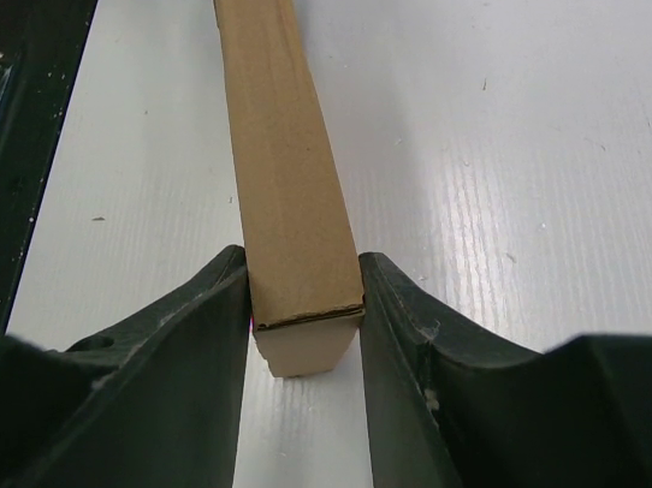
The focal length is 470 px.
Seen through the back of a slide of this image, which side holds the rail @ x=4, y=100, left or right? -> Right.
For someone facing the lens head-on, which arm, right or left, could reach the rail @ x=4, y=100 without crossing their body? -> Right.
